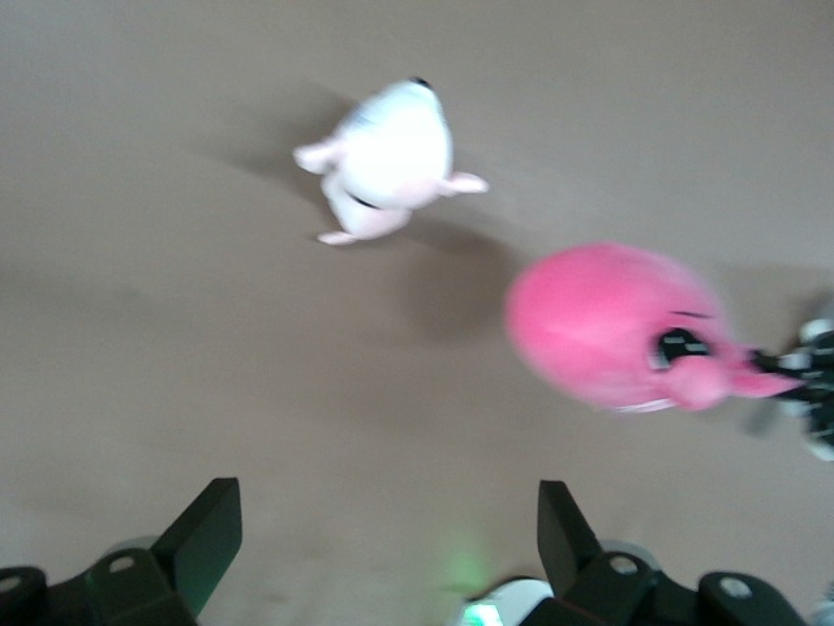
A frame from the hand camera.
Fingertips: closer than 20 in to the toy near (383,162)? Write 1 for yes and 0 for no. 1
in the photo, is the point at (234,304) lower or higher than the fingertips higher
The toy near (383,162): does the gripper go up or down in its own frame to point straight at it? up
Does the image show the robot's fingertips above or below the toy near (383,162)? below
